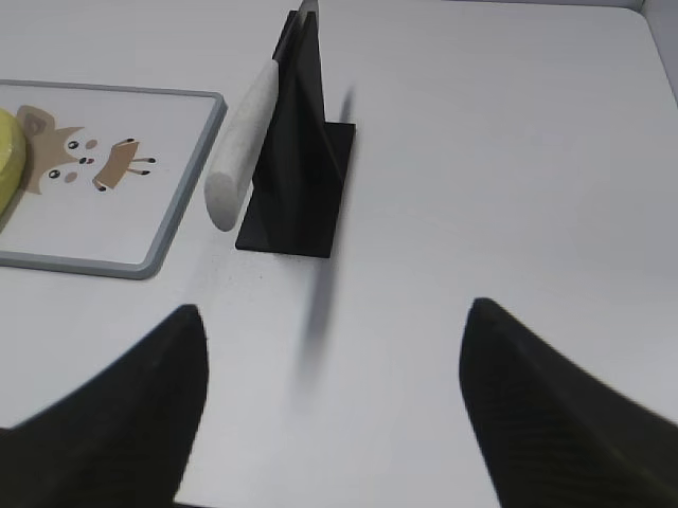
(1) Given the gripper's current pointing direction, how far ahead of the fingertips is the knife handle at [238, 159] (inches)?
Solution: Looking down the gripper's axis, the fingertips are behind the knife handle at [238, 159] by 6.9 in.
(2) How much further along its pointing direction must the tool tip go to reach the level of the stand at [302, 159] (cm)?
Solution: Only counting the approach direction, the stand at [302, 159] is forward of the fingertip plane by 30.5 cm.
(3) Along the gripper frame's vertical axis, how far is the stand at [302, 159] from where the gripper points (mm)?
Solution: For the arm to point straight at the stand at [302, 159], its up/down shift in the gripper's own frame is 44 mm down.
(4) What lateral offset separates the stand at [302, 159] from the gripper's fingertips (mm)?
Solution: The lateral offset of the stand at [302, 159] from the gripper fingertips is 21 mm left.
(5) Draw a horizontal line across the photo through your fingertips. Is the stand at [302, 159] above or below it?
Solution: The stand at [302, 159] appears above the fingertips in the photo.
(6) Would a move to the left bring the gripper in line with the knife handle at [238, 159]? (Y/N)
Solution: Y
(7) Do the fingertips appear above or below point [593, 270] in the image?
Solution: The fingertips appear below point [593, 270] in the image.
